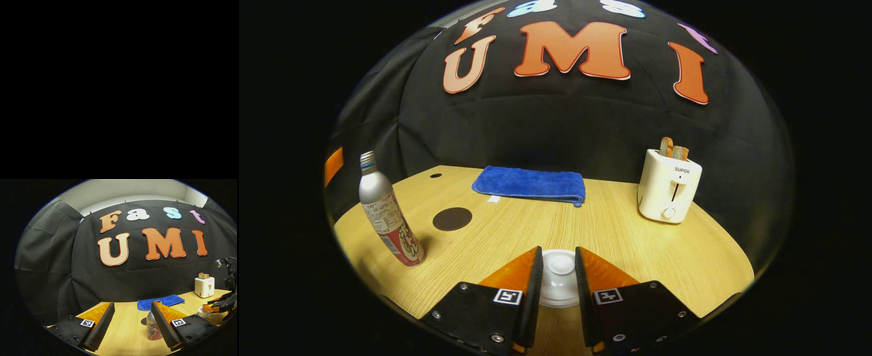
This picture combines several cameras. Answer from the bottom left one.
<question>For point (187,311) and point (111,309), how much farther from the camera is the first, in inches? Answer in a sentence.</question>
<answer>The depth gap between point (111,309) and the farther point (187,311) is 6.0 inches.</answer>
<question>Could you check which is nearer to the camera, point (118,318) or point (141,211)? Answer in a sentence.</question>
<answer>Of point (141,211) and point (118,318), the one nearer the lens is point (118,318).</answer>
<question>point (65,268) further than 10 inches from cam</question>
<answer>yes</answer>
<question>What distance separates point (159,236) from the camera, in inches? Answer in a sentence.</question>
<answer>The estimated depth of point (159,236) from the camera is 25.1 inches.</answer>
